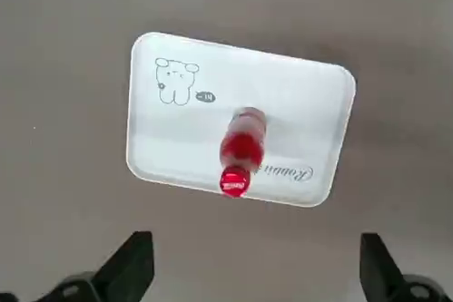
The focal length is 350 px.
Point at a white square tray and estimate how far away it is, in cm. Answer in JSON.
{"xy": [158, 138], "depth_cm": 51.9}
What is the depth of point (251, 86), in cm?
49.4
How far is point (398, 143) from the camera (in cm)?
52.3
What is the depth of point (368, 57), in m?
0.483
